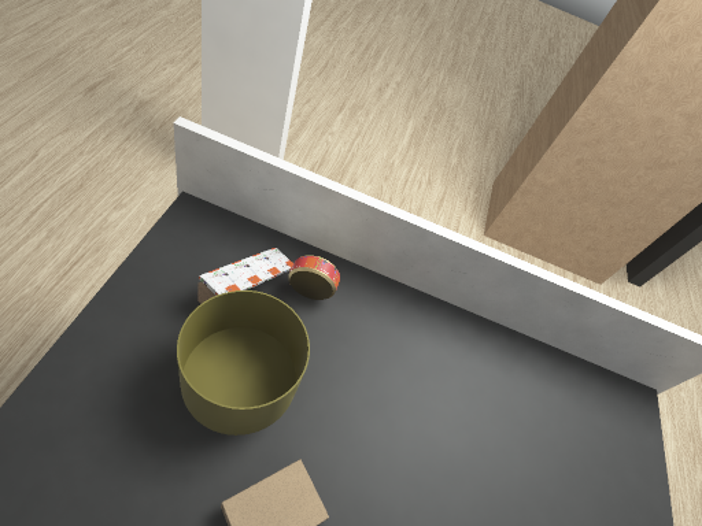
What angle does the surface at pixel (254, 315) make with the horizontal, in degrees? 90
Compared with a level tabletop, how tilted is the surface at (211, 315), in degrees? 90
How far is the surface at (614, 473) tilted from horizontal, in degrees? 0
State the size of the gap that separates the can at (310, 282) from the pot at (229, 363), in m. 0.089
